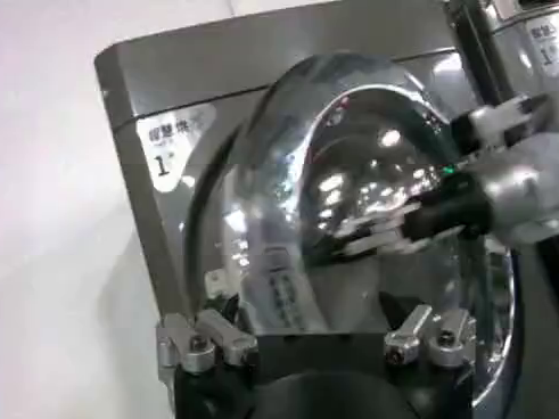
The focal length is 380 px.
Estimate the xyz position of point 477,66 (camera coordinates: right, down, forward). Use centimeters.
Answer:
(41.5, -29.9, 76.7)

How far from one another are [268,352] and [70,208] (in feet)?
4.390

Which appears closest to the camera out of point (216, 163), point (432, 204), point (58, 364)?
point (432, 204)

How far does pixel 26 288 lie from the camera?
122.5cm

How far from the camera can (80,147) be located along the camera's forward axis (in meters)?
1.336

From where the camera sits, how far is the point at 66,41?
139.9 cm

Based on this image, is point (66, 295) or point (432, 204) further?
point (66, 295)

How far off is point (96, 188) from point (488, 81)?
1219 mm

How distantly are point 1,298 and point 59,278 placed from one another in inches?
6.82

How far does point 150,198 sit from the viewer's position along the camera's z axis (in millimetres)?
574

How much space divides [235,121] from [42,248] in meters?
1.004

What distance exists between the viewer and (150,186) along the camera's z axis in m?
0.574

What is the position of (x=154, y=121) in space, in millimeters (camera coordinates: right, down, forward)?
(-193, -136, 586)

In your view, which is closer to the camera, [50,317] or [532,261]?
[532,261]

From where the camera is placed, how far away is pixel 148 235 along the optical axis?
0.578 m

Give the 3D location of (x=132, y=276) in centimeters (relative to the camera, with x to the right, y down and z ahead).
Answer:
(-49.4, 22.4, 128.1)

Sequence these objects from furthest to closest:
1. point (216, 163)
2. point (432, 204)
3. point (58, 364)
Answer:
point (58, 364) → point (216, 163) → point (432, 204)

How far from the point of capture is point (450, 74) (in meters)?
0.687

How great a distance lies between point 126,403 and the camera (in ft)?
3.925

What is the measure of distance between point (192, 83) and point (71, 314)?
0.983m

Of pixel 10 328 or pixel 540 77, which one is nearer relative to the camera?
pixel 540 77

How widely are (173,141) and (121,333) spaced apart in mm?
901

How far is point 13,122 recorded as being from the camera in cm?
131.9
